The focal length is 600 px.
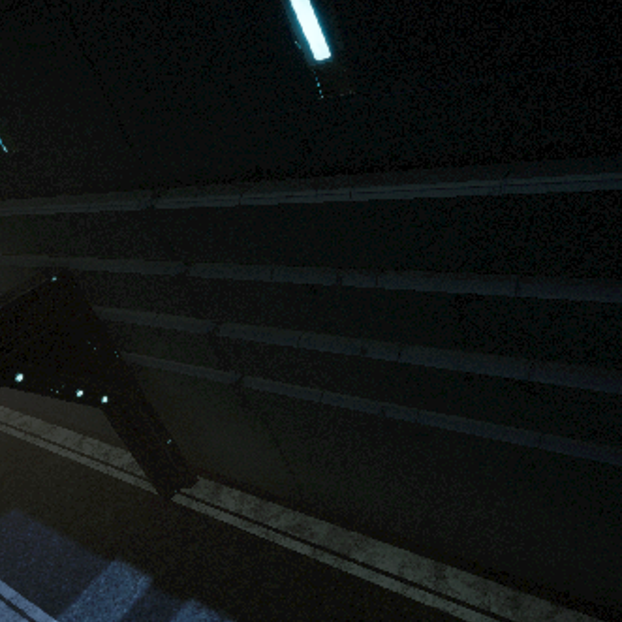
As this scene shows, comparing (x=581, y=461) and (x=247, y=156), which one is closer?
(x=581, y=461)

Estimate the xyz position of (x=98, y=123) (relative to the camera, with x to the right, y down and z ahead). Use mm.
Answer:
(-2513, -2214, 7802)

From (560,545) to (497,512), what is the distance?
0.87 metres

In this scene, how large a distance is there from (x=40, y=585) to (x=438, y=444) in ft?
28.0

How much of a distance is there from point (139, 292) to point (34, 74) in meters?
2.98

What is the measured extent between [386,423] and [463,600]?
118 inches

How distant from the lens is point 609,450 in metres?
5.58

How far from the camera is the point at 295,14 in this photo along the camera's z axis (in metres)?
5.13

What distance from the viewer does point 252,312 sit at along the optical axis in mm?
7752

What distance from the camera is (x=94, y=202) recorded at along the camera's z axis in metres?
8.70

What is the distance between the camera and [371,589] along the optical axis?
867 centimetres

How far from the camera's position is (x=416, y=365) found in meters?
6.45

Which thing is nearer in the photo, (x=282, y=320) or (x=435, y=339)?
(x=435, y=339)

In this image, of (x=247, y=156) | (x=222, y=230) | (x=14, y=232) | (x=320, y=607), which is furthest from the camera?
(x=14, y=232)

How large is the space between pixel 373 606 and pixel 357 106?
6828 millimetres

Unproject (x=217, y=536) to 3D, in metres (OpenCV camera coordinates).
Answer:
(-1.67, 4.12, 10.72)

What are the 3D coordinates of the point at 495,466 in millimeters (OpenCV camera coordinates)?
(2133, 1806, 6600)

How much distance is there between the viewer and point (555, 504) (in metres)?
6.66

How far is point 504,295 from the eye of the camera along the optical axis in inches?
207

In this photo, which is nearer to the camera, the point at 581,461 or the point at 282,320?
the point at 581,461

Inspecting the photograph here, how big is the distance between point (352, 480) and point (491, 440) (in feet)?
10.7

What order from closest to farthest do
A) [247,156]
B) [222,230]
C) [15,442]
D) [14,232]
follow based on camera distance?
[247,156]
[222,230]
[14,232]
[15,442]

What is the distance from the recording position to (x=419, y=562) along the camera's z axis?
8.77 meters
